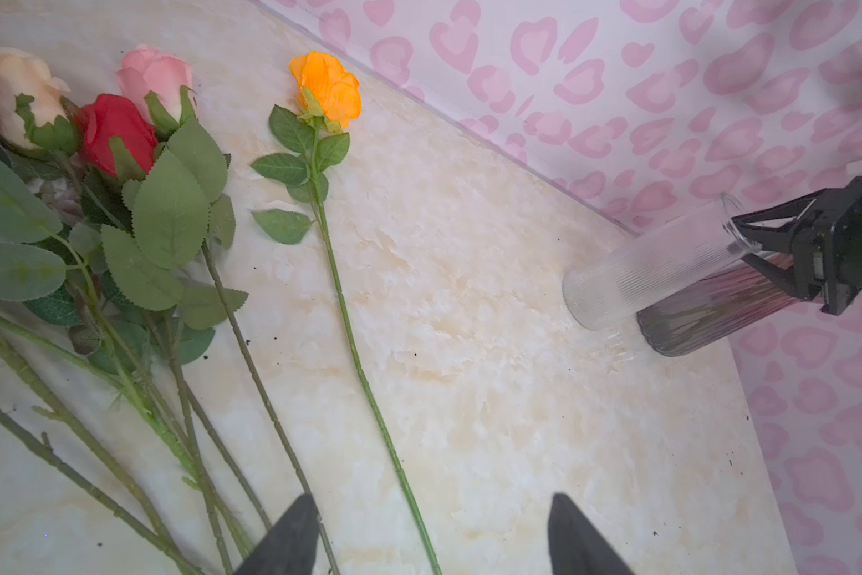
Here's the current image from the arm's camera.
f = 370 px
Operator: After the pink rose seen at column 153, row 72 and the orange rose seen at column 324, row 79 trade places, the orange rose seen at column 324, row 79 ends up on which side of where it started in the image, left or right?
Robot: left
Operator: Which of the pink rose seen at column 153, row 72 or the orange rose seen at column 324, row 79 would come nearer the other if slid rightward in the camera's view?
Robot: the pink rose
